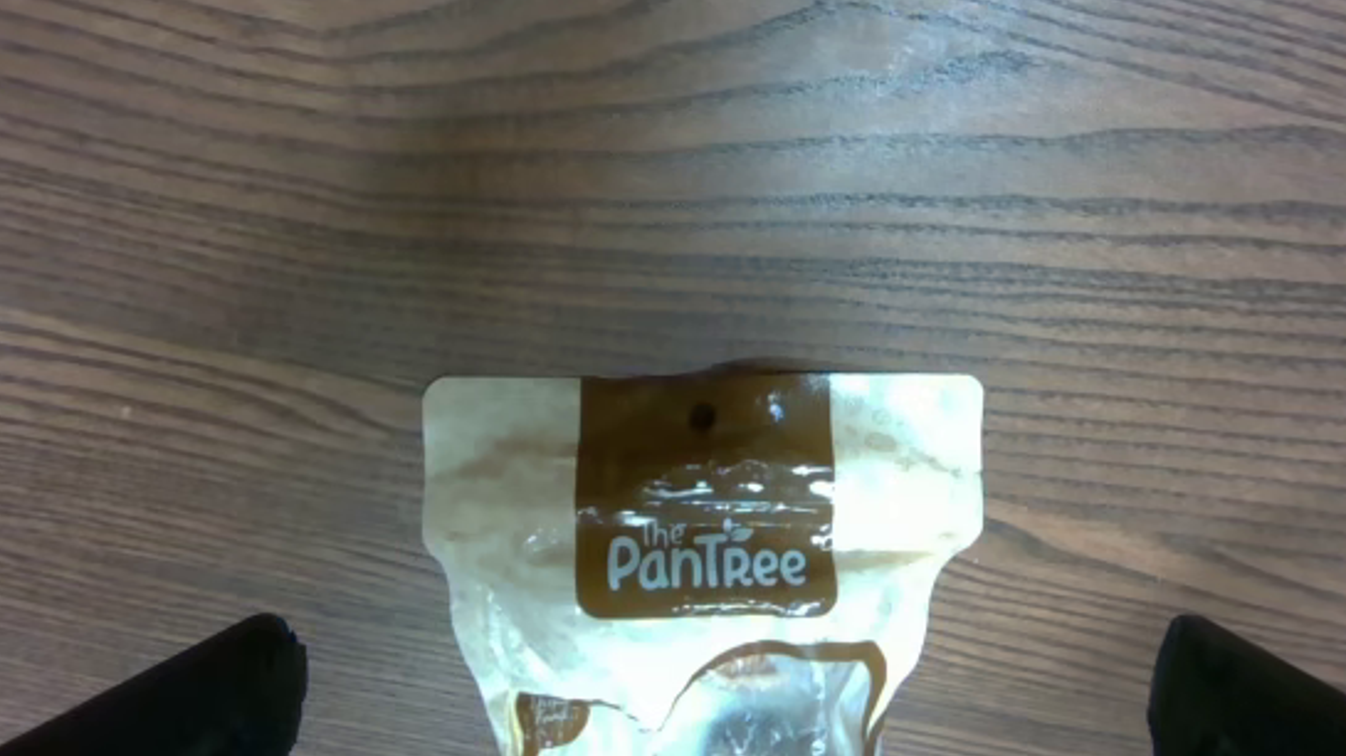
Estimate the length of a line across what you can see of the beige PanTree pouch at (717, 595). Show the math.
Real size ≈ 13.7 cm
Edges: (450, 595), (929, 595)
Size in pixels = 929 - 450 = 479 px
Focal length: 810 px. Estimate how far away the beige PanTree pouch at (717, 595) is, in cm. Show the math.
Depth = focal length * real size / size in pixels = 810 * 13.7 / 479 = 23.2 cm
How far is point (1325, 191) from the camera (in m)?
0.21
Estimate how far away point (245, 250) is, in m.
0.21
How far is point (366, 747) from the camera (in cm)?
26.4
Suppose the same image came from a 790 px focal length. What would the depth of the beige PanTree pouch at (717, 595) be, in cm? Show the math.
Depth = focal length * real size / size in pixels = 790 * 13.7 / 479 = 22.6 cm
